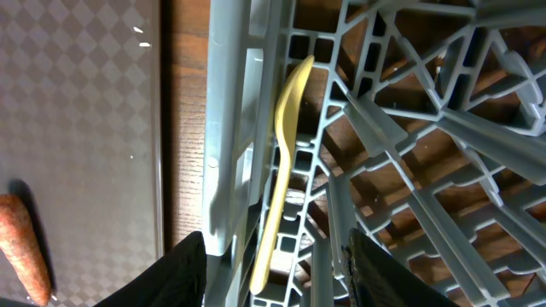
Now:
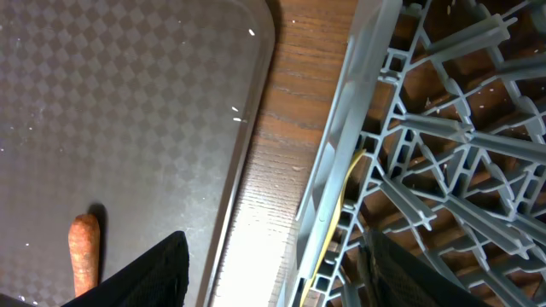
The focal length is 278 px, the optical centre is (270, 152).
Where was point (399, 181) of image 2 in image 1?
[370, 99]
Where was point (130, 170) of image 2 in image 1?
[38, 133]
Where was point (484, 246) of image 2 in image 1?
[495, 176]
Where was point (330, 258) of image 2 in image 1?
[292, 214]
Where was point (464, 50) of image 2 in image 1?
out of view
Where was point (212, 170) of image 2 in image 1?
[133, 119]
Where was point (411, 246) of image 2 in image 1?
[397, 186]
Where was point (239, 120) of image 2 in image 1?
[147, 46]
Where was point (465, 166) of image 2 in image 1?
[466, 63]
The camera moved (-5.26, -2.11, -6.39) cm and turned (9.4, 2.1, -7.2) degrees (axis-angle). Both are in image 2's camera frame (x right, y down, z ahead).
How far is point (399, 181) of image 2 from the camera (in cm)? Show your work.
Match in image 1: (370, 99)
Lens distortion: small
With the camera's turn undone = (370, 99) rotated by (-9.4, -2.1, 7.2) degrees = (360, 157)
Parallax in x = 360 − 399 = -39 px
Pixels from centre = 360 − 270 = 90 px
Depth = (focal length × move right − pixels from centre × move ahead) / parallax = (278 × (-5.26) − 90 × (-6.39)) / (-39) = (-1462.28 − (-575.1)) / (-39) = -887.18 / (-39) = 22.7 cm
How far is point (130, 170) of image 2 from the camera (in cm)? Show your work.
Match in image 1: (38, 133)
Lens distortion: small
With the camera's turn undone = (38, 133) rotated by (-9.4, -2.1, 7.2) degrees = (23, 148)
Parallax in x = 23 − 130 = -107 px
Pixels from centre = 23 − 270 = -247 px
Depth = (focal length × move right − pixels from centre × move ahead) / parallax = (278 × (-5.26) − (-247) × (-6.39)) / (-107) = (-1462.28 − 1578.33) / (-107) = -3040.61 / (-107) = 28.4 cm
